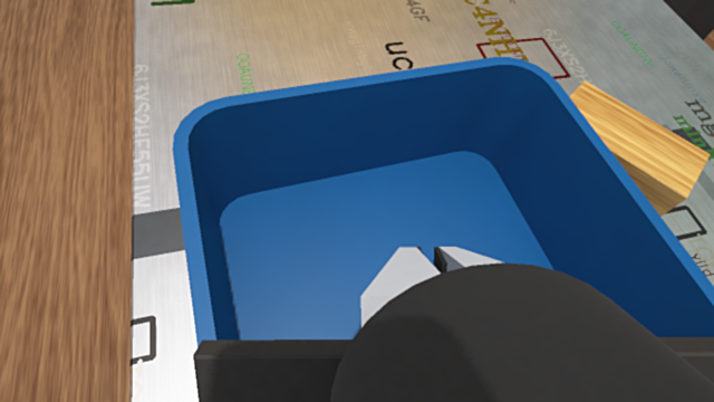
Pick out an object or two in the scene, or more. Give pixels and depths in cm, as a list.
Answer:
- bin (412, 182): 28.5 cm

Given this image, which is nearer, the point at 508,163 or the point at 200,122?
the point at 200,122

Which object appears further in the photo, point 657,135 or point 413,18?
point 413,18

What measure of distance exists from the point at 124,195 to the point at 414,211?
34.86 inches

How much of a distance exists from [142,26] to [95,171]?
2.542ft

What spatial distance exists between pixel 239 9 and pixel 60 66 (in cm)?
106.0

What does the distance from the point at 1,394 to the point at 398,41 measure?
2.903 ft

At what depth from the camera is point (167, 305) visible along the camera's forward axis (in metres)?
0.229

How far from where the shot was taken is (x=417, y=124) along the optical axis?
26.0 centimetres

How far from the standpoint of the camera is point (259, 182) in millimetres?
260

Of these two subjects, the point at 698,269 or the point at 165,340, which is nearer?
the point at 698,269

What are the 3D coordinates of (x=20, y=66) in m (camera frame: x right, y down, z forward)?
(-0.897, -0.359, 1.126)

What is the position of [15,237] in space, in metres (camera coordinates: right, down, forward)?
(-0.713, 0.076, 0.880)

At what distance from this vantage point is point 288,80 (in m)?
0.327

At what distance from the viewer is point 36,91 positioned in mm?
1088

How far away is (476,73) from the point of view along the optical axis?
23.7 centimetres

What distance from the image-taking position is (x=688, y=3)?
115.8 centimetres

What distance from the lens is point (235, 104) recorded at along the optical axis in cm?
20.2
